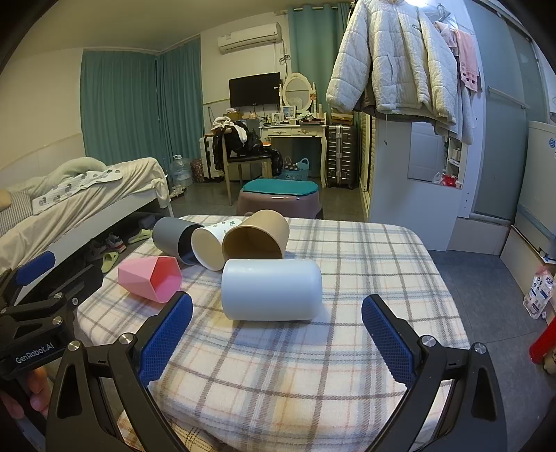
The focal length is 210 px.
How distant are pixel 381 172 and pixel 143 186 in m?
1.674

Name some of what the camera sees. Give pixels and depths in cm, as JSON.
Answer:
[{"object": "plain white cup", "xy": [271, 290], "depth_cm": 20.5}, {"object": "pink cup", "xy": [151, 278], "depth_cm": 23.0}]

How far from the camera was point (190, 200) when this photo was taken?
2.236 m

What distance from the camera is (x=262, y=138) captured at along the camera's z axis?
2309mm

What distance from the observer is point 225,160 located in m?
1.805

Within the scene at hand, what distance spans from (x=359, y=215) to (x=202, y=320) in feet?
5.413

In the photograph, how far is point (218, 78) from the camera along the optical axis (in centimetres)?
243.8

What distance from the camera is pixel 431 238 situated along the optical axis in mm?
1125

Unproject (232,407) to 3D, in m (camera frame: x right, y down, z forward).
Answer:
(-0.041, 0.157, 0.144)

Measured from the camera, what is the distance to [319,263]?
1.097 feet

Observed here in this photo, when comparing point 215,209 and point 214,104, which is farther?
point 214,104

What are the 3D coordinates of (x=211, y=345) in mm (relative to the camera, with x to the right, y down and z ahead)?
(-75, 125, 208)

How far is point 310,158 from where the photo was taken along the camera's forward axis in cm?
244.5

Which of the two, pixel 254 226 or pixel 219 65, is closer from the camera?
pixel 254 226

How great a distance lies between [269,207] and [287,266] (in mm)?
583

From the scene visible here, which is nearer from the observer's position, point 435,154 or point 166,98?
point 435,154

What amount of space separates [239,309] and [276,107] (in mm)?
2804

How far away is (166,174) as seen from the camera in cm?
286.3
